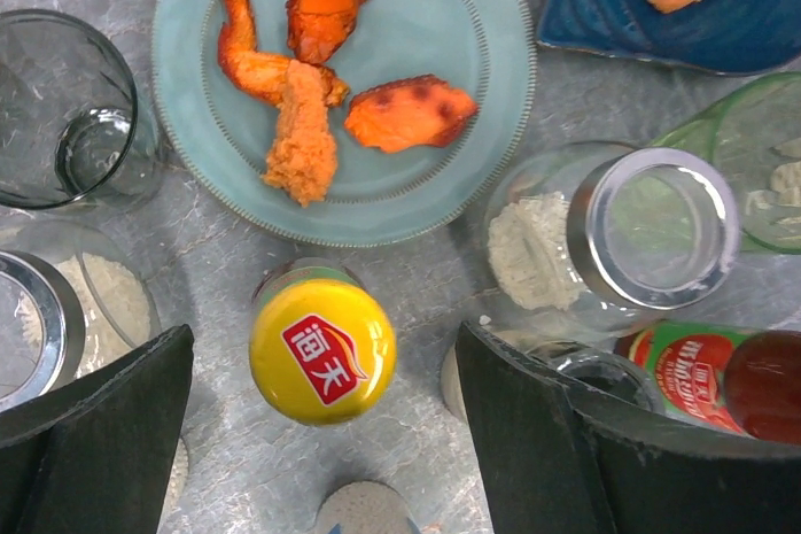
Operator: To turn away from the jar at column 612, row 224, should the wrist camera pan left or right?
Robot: Left
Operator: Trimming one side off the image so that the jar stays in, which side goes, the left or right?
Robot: Left
